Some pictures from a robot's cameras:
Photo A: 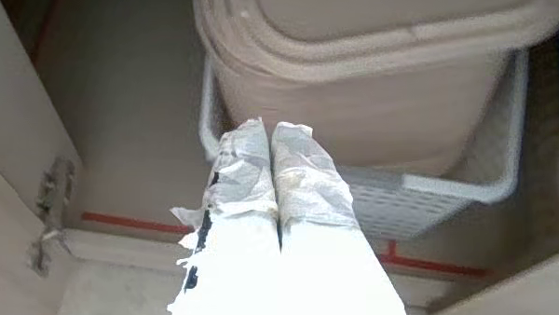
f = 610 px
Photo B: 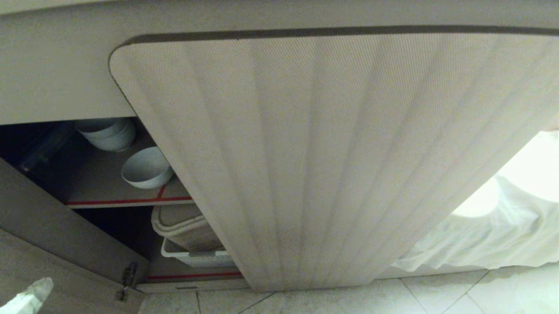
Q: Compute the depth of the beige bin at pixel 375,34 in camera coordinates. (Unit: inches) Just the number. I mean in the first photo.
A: 15.7
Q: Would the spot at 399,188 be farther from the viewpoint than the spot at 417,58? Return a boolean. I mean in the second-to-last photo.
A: True
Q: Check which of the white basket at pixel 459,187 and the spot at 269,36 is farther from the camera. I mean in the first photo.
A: white basket at pixel 459,187
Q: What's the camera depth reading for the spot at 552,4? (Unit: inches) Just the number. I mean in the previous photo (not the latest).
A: 16.1
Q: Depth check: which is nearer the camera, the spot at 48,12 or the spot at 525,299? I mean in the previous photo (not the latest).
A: spot at 525,299
